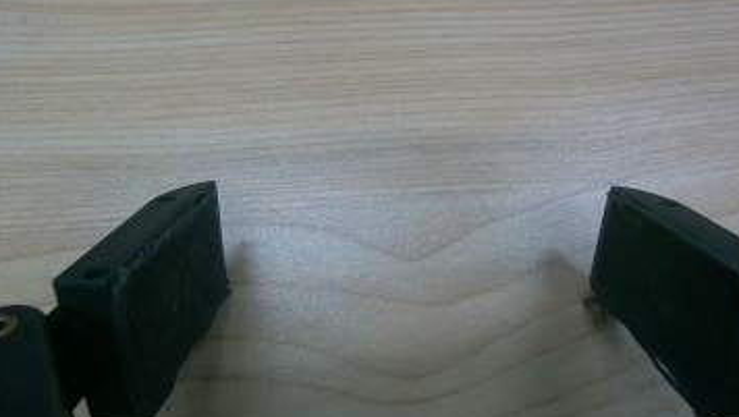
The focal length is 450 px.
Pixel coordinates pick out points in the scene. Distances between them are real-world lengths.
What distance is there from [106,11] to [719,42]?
0.182 metres

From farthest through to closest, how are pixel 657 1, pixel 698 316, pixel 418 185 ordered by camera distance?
pixel 657 1 > pixel 418 185 > pixel 698 316

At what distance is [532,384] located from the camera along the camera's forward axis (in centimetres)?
9.1

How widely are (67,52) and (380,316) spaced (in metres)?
0.115

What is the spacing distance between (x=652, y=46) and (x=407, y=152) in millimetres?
82

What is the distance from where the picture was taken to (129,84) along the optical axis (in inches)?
4.79

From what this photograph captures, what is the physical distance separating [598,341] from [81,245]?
0.116m

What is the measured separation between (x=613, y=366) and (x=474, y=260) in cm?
3.5

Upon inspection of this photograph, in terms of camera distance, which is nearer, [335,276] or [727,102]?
[335,276]

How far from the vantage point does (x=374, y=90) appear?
0.399 ft

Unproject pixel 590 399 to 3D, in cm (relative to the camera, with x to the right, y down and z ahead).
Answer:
(4.4, 3.8, 9.0)

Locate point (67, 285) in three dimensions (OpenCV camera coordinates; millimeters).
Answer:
(-38, 10, 57)

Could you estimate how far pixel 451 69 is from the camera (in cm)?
12.5

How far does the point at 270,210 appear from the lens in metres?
0.107

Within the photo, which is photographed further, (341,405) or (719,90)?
(719,90)

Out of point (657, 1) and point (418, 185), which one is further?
point (657, 1)

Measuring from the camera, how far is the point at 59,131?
115 mm

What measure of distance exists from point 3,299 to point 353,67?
0.100m

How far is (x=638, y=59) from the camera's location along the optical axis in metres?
0.127

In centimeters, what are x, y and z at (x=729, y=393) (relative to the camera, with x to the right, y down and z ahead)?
(4.9, 2.5, 6.2)

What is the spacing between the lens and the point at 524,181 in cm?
11.0

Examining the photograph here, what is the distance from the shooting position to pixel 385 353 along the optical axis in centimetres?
9.4

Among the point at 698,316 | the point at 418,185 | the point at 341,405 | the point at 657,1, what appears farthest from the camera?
the point at 657,1
